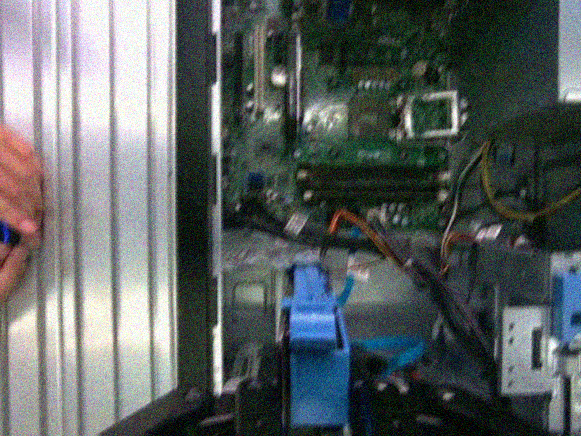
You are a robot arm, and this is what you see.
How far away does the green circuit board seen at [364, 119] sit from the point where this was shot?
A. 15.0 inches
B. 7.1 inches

A. 15.0 inches

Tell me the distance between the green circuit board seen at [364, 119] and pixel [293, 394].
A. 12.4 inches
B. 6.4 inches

A. 12.4 inches

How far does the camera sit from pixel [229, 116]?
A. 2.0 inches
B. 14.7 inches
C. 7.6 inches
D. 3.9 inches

B. 14.7 inches

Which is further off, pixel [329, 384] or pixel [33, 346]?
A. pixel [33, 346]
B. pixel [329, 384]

A. pixel [33, 346]

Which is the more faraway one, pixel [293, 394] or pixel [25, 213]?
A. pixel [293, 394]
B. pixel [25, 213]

B. pixel [25, 213]

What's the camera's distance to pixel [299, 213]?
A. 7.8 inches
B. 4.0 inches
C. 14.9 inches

C. 14.9 inches

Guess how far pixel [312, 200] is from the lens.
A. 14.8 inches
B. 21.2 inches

A. 14.8 inches

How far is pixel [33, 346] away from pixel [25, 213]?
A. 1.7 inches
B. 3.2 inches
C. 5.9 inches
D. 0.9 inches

C. 5.9 inches

